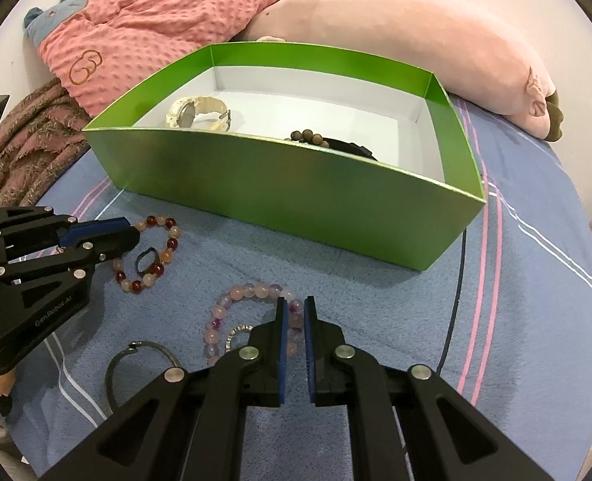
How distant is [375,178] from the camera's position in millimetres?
100

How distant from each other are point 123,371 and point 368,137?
0.921 ft

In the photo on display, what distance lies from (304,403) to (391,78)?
0.979 ft

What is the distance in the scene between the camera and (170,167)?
137 millimetres

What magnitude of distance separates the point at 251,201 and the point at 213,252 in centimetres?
4.3

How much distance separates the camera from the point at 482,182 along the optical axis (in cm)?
18.3

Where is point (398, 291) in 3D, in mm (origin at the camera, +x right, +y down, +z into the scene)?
(63, 32, 141)

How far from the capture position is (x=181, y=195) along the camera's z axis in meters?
0.161

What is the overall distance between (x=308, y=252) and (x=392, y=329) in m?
0.070

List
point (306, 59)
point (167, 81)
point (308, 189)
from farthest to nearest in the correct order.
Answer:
1. point (306, 59)
2. point (167, 81)
3. point (308, 189)

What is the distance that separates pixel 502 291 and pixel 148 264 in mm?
263

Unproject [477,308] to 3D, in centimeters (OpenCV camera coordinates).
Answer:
(12.6, 4.7, 13.2)

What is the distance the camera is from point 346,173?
0.340 feet

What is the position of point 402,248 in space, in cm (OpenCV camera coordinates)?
(6.2, 0.4, 13.4)

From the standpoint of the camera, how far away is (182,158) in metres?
0.126

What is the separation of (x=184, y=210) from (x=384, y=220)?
14.0cm

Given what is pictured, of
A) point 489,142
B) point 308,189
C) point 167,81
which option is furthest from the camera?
point 489,142

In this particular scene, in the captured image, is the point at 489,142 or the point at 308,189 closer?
the point at 308,189

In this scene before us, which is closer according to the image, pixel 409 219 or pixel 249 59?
pixel 409 219

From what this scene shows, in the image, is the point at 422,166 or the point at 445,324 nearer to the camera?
the point at 445,324

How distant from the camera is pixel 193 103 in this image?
204 mm

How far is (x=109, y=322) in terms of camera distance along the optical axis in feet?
0.405

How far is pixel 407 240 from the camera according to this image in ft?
0.416
